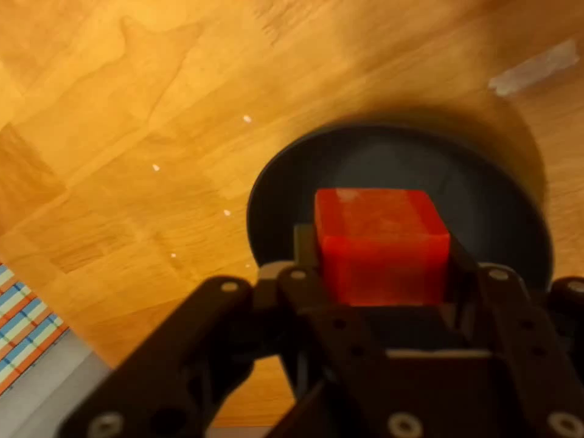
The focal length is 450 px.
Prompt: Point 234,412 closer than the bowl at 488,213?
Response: No.

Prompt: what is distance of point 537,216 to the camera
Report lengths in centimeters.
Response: 22.0 centimeters.

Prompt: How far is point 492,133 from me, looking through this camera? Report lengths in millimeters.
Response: 256 millimeters.

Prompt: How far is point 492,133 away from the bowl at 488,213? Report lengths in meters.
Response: 0.049 meters.

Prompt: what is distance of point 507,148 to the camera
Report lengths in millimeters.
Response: 258 millimeters.

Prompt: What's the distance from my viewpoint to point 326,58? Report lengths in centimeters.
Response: 26.5 centimeters.

